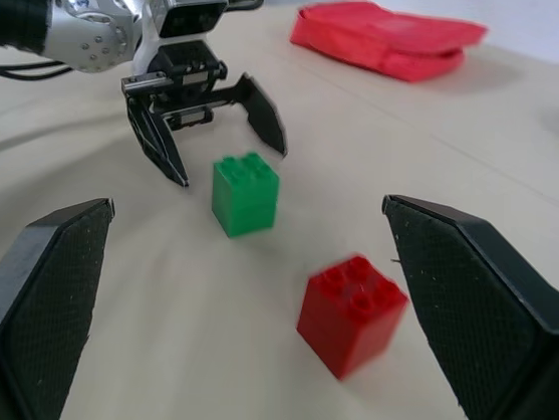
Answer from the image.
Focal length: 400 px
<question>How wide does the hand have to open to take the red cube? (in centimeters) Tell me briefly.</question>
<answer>The estimated width of the red cube is 4.6 cm.</answer>
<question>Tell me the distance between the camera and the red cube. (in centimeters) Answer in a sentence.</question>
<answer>The estimated depth of the red cube from the camera is 15.4 cm.</answer>
